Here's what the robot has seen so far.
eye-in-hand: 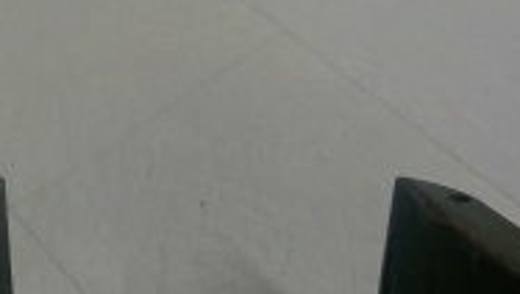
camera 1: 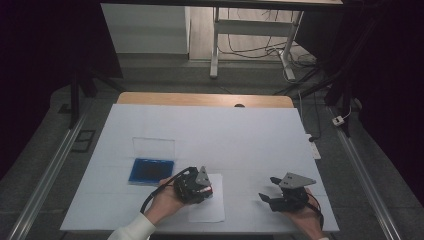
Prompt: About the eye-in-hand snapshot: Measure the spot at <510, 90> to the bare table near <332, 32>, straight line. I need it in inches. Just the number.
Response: 2.0

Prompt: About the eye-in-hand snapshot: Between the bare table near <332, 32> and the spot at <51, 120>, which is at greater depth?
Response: bare table near <332, 32>

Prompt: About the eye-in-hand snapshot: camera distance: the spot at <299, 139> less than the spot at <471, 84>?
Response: yes

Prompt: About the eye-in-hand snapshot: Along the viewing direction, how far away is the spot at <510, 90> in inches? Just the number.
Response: 7.1

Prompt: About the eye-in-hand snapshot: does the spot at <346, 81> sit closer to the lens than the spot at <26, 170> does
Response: no

